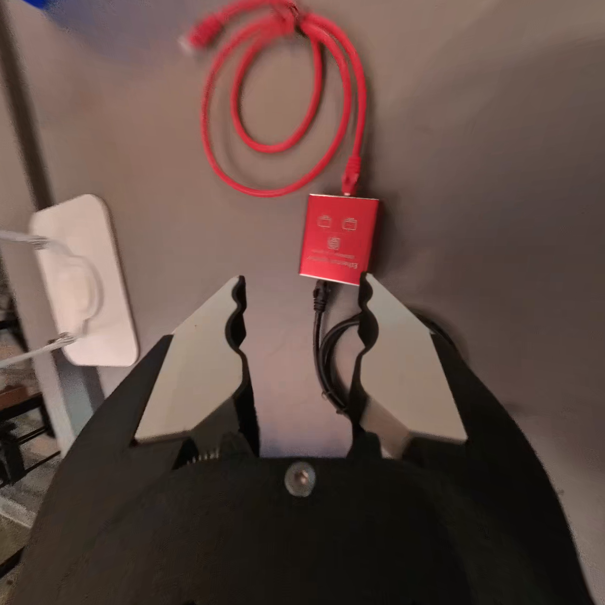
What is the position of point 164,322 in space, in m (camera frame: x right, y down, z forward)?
(-0.169, 0.024, 0.312)

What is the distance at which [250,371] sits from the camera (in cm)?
27.7

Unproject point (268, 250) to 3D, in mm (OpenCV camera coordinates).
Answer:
(-33, -49, 243)

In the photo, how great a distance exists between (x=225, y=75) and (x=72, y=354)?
43.7 cm

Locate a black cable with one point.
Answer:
[317, 327]

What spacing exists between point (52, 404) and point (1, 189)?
0.362m

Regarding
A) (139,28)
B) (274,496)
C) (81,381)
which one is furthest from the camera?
(81,381)

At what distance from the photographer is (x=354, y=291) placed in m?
0.220

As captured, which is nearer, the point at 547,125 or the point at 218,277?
the point at 547,125

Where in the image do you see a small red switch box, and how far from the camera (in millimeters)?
(338,239), 194 millimeters

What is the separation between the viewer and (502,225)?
0.573 feet

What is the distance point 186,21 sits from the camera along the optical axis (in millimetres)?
232

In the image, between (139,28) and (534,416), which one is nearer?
(534,416)

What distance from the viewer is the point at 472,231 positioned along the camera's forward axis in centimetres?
18.1

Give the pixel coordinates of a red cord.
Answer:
(362, 98)

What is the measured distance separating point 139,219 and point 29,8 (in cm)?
28.3

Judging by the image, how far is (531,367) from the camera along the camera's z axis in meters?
0.183

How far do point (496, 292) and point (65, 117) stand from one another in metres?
0.500

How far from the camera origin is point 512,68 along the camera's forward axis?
15.8cm

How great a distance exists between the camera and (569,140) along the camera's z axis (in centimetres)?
15.5
